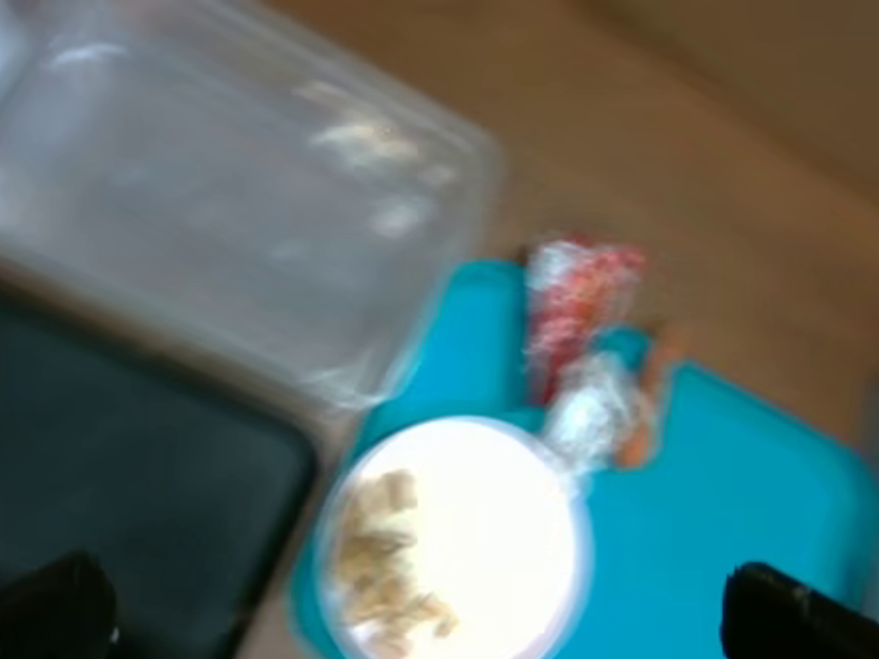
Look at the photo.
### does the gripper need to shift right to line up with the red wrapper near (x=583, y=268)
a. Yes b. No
a

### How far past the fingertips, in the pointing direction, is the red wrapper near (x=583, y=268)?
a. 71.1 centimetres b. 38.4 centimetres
b

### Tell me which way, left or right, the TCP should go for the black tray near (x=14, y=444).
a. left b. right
a

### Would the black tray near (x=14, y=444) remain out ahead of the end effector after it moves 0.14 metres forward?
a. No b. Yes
b

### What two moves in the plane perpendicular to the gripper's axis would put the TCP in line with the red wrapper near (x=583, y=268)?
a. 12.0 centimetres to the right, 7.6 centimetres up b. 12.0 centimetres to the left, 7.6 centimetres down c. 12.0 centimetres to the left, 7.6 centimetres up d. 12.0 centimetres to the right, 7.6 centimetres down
d

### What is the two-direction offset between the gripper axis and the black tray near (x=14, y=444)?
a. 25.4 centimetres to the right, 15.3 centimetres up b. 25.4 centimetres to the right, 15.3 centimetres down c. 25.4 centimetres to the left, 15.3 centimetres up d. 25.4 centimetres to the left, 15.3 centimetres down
d

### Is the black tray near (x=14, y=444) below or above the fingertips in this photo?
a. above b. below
a

